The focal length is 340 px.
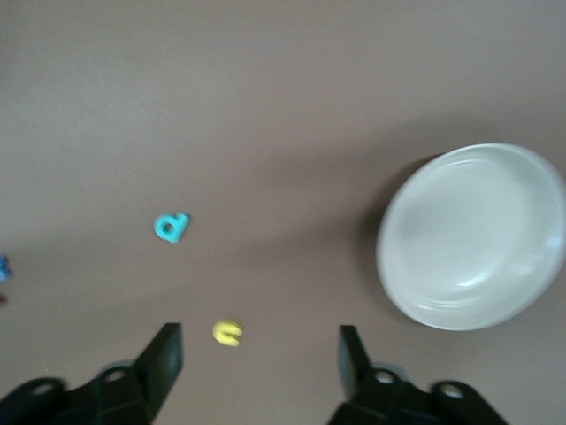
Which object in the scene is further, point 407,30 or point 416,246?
point 416,246

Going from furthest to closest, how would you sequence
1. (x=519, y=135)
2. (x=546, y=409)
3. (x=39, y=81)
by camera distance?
(x=546, y=409) → (x=519, y=135) → (x=39, y=81)

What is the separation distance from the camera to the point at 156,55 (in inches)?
11.91

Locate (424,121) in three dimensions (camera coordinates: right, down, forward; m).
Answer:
(0.136, -0.090, 0.333)

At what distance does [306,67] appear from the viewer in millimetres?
314

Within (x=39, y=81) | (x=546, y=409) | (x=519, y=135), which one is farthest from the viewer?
(x=546, y=409)

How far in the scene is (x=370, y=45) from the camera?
31.3 cm

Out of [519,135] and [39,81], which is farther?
[519,135]

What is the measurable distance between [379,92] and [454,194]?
12.8cm

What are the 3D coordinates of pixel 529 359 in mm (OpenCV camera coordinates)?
(297, 177, 413)

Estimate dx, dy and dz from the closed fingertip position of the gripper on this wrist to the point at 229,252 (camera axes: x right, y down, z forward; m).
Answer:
(-0.047, -0.020, 0.189)

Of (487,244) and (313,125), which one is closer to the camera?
(313,125)

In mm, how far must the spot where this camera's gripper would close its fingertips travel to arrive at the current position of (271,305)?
210

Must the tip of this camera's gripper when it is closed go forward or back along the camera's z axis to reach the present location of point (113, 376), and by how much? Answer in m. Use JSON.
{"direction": "back", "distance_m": 0.054}

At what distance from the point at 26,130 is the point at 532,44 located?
18.91 inches

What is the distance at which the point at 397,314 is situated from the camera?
384mm

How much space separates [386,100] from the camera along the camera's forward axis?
32.6 cm

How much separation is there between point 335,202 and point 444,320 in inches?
7.12

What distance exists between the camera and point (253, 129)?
0.32m

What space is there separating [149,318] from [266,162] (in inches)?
8.21

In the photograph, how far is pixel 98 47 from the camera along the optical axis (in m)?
0.30

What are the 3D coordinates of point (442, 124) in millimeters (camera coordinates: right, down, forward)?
(155, -88, 335)

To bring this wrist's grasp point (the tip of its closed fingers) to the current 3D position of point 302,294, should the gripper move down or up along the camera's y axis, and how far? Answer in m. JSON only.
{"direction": "down", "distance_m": 0.027}

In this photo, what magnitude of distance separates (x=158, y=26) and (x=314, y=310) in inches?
12.41

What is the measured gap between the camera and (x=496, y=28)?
0.32m

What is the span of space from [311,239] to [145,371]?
0.825 feet

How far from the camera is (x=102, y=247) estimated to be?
0.34 m
